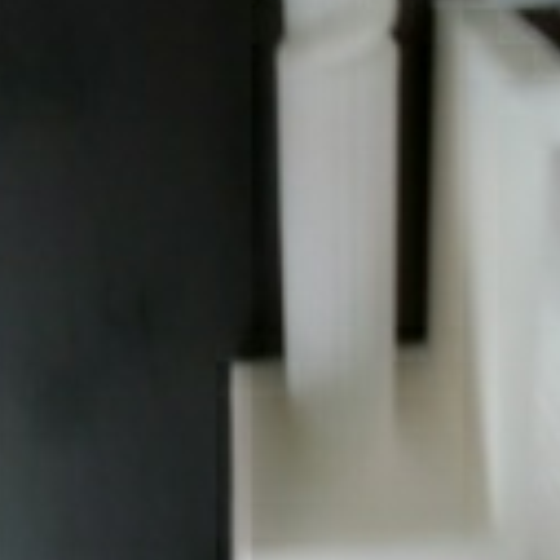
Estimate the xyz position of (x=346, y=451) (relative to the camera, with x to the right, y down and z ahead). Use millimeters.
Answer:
(9, 13, 93)

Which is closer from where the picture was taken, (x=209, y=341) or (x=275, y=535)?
(x=275, y=535)

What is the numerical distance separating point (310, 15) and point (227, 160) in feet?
0.088

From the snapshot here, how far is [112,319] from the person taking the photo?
0.109 meters

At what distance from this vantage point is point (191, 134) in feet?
0.339

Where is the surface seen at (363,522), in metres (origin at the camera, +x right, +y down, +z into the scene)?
(0.010, 0.017, 0.087)

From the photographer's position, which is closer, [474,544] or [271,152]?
[474,544]

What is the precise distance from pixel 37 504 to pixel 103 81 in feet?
0.141

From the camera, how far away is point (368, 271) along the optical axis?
90 mm

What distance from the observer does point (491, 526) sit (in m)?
0.085

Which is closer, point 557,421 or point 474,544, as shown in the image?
point 474,544

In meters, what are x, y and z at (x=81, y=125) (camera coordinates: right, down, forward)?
(-0.029, -0.013, 0.102)

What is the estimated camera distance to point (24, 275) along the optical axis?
106mm

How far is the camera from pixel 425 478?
0.298ft

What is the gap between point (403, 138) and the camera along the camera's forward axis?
4.15 inches

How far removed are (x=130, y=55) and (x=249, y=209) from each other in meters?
0.022

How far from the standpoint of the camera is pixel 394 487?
90 millimetres

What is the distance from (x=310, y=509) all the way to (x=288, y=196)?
2.2 cm

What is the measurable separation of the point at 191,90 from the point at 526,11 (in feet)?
0.153

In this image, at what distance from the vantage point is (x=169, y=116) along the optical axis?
10.3 cm
